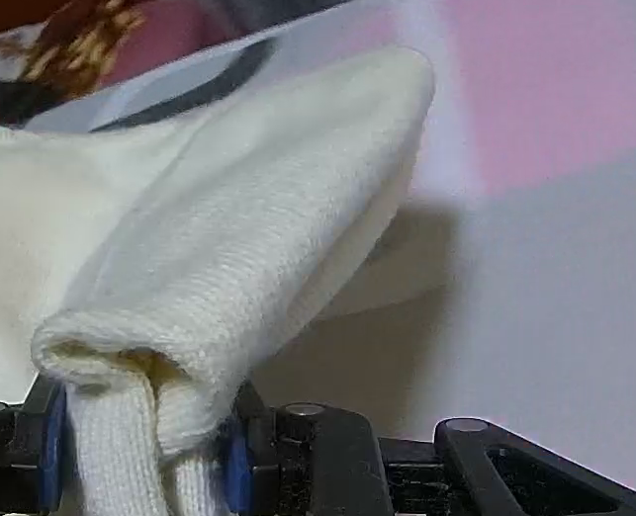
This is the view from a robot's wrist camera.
### From the camera, how far is the point at 248,28 (centimeters)? Just the number.
135.1

### Could you estimate how far the point at 500,468 is from the camera (centimeters)? Just the number.
8.9

### Work out how far the point at 387,346 is from the point at 248,28. In centimeters, please. Just the number.
118.7

### which is deeper the point at 308,41 or the point at 609,290
point at 308,41

### Which of these two is further from the camera: the point at 545,89, the point at 387,346?
point at 545,89

### From the viewpoint of this shot, is the point at 545,167 under 20 cm away?
no

### Please give distance of the point at 308,41 from the point at 545,89. In centimeters, please. Just the number.
17.3

